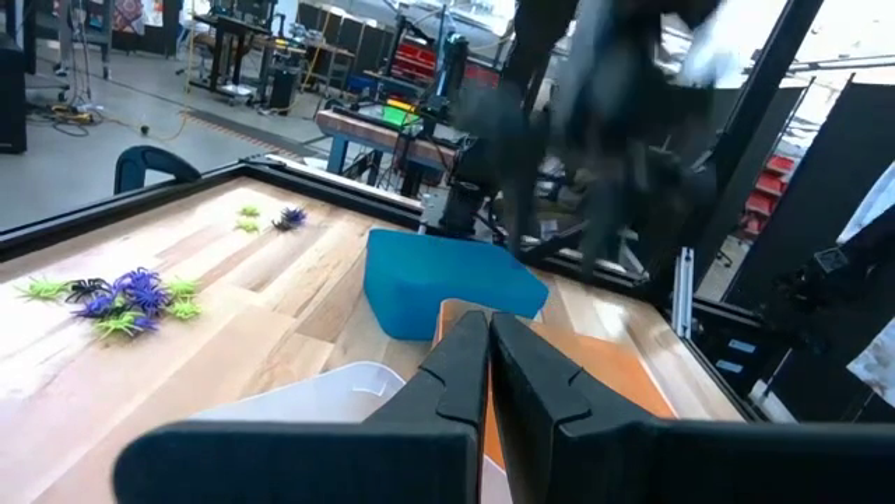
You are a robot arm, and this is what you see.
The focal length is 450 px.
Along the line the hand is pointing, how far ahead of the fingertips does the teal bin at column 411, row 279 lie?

Still 298 mm.

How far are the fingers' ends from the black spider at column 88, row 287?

Close to 405 mm.

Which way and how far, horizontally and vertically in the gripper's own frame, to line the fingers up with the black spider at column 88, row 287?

It's 310 mm to the left and 96 mm down.

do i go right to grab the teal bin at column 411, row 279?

No.

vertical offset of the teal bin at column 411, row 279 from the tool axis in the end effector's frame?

The up/down offset of the teal bin at column 411, row 279 from the tool axis, in the tool frame, is 111 mm down.

